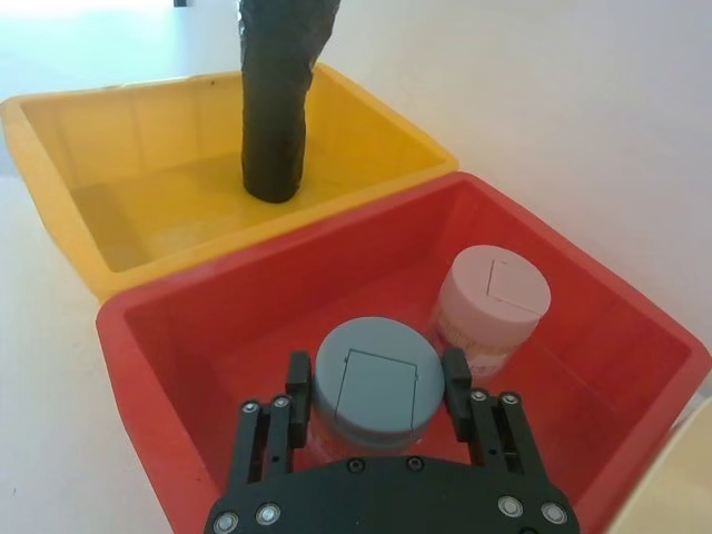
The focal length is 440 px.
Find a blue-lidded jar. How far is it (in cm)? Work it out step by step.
Pixel: (377, 385)
Endpoints: (314, 387), (441, 399)
Size in the image = sqrt((441 - 314)^2 + (399 - 387)^2) = 128 px
Physical size ≈ 4.7 cm
Distance = focal length * physical size / size in the image = 440 * 4.7 / 128 = 16.2 cm
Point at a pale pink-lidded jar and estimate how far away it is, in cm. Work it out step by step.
Pixel: (491, 299)
Endpoints: (450, 342), (526, 260)
Size in the image = sqrt((526 - 450)^2 + (342 - 260)^2) = 112 px
Physical size ≈ 5.5 cm
Distance = focal length * physical size / size in the image = 440 * 5.5 / 112 = 21.6 cm
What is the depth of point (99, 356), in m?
0.23
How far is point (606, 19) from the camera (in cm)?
25.8
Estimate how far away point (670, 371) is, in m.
0.22
